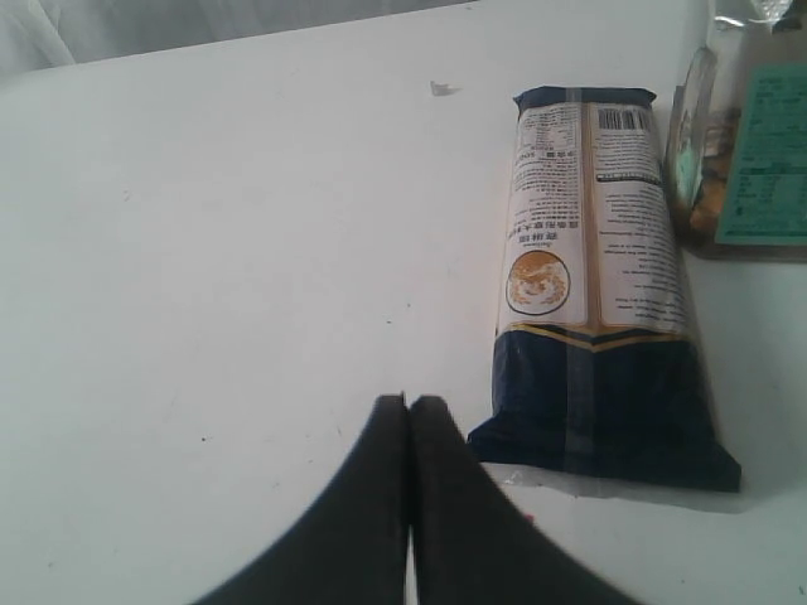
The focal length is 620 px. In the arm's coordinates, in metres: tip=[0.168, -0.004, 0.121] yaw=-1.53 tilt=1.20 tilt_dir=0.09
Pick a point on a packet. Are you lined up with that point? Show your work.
Packet: at (593, 279)
Going straight down, the gripper lands: below the image
Offset right in the image ≈ 0.074 m
Offset up in the image ≈ 0.141 m
Image right, in the arm's axes = (cos(yaw), sin(yaw)) = (cos(-1.53), sin(-1.53)) = (0.041, -0.999)
Image up, in the arm's axes = (-sin(yaw), cos(yaw)) = (0.999, 0.041)
Move = offset right · image right + offset up · image up = 0.074 · (0.041, -0.999) + 0.141 · (0.999, 0.041) = (0.144, -0.068) m
Goal = tip + move = (0.168, -0.004) + (0.144, -0.068) = (0.312, -0.072) m
Distance to move = √(0.144² + (-0.068)²) = 0.159 m
Lined up (within 0.02 m)? 0.159 ≥ 0.02, so no
